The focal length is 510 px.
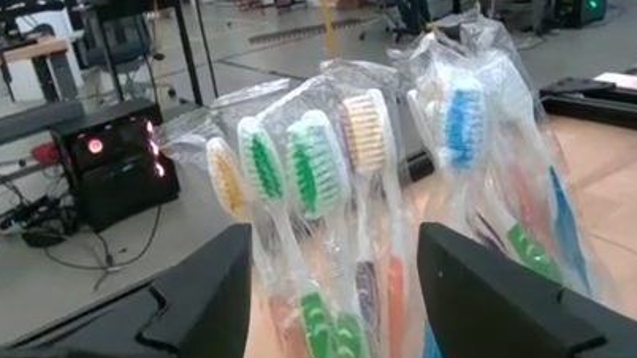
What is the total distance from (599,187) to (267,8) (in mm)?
5966

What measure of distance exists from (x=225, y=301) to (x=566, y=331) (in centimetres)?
4.7

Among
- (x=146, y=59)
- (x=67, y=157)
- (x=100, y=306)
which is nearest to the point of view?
(x=100, y=306)

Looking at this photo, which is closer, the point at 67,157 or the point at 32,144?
the point at 67,157

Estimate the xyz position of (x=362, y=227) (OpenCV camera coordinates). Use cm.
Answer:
(1.5, 1.6, 17.9)

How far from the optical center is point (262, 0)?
590.6 centimetres

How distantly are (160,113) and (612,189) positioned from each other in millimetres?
2191

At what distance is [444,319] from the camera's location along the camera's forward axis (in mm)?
94

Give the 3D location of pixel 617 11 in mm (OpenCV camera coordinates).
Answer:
(2555, -1440, 4475)

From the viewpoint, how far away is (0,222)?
238.1cm

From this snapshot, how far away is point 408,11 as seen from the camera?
4603 mm

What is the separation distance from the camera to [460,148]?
0.17m

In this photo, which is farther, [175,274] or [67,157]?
[67,157]

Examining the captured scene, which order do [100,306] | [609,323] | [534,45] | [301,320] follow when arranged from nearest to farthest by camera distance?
[609,323] → [301,320] → [100,306] → [534,45]

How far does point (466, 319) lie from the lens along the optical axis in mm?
86

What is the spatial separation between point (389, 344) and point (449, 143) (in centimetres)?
7.3

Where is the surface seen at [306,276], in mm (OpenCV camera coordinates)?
(-4, 33, 177)

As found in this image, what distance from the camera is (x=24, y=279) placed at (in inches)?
78.08

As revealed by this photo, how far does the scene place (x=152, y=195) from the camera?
2436mm

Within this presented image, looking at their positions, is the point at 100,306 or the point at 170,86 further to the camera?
the point at 170,86

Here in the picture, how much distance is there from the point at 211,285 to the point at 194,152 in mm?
118

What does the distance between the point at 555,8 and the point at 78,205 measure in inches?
156.54

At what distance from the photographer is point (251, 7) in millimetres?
5982
